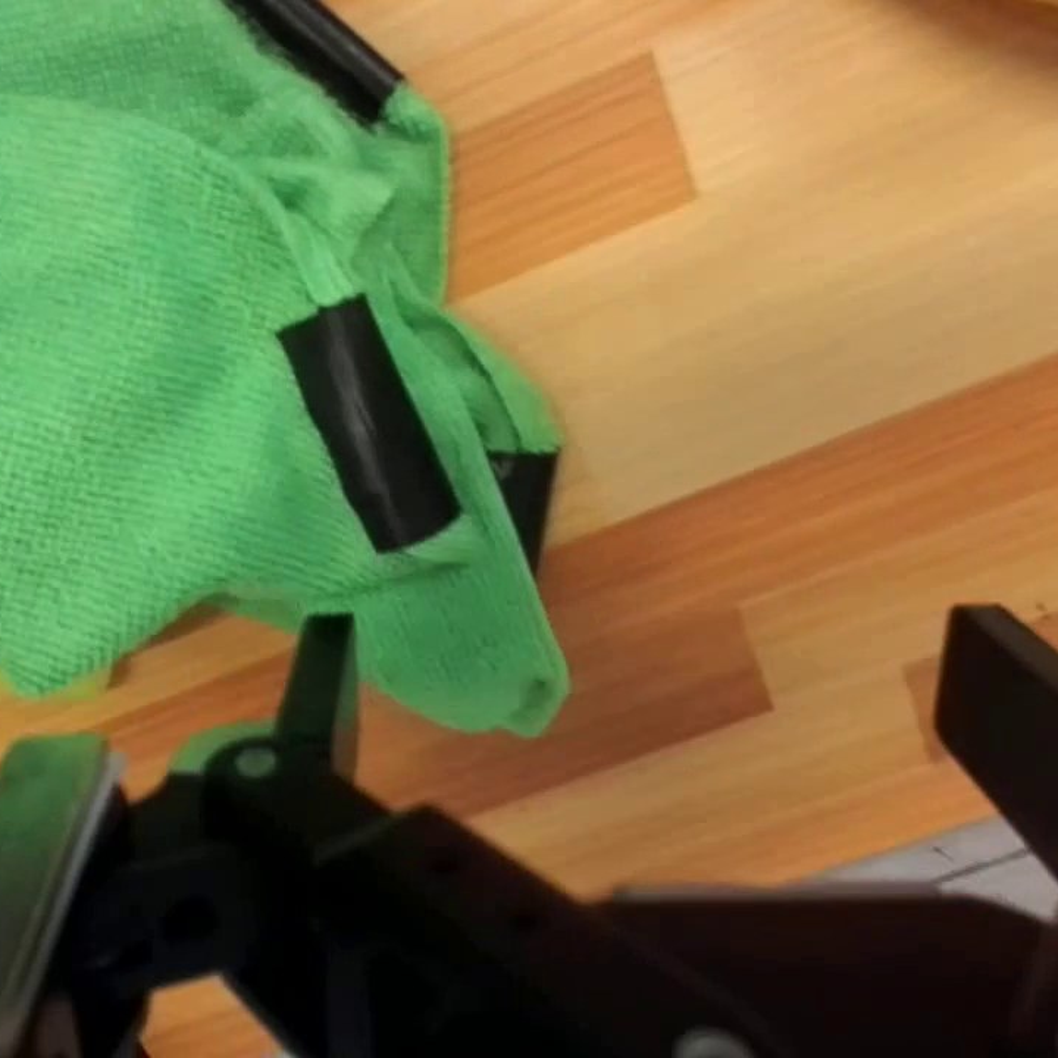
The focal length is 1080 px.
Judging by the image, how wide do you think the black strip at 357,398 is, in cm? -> It's about 1.9 centimetres across.
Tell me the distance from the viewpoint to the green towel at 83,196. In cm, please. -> 19.5 centimetres or so.
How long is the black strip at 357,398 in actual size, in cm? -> It's about 4.7 centimetres long.
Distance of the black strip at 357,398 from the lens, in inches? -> 8.1 inches or so.
